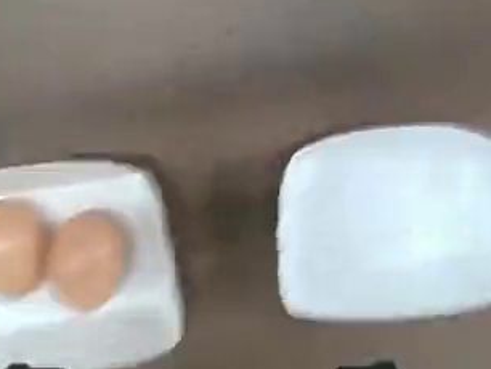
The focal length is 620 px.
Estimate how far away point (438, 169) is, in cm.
36.0
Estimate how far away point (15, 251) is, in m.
0.338
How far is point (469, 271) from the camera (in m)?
0.373
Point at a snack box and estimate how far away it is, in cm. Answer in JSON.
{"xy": [401, 220], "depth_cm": 36.6}
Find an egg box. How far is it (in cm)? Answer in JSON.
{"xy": [8, 268], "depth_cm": 33.8}
